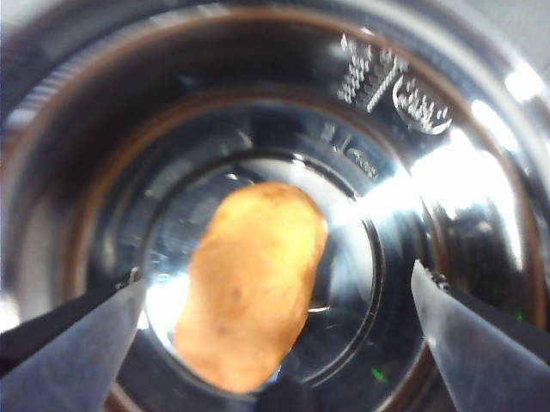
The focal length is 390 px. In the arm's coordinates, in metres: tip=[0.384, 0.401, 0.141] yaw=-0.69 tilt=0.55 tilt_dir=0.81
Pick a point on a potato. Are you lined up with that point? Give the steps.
Potato: pixel (253, 283)
Spot straight below the gripper: (278, 278)
Gap right in the picture ≈ -0.010 m
Gap up in the picture ≈ -0.002 m
Picture right, in the arm's axes = (cos(yaw), sin(yaw)) = (cos(-0.69), sin(-0.69)) = (0.771, -0.637)
Picture up, in the arm's axes = (-sin(yaw), cos(yaw)) = (0.637, 0.771)
Move = gap right * picture right + gap up * picture up = -0.010 * (0.771, -0.637) + (-0.002) * (0.637, 0.771) = (-0.009, 0.005) m
New position = tip + move = (0.384, 0.401) + (-0.009, 0.005) = (0.375, 0.406) m
Length of the move = sqrt((-0.009)^2 + 0.005^2) = 0.010 m
Lined up (within 0.02 m)? 0.010 < 0.02, so yes
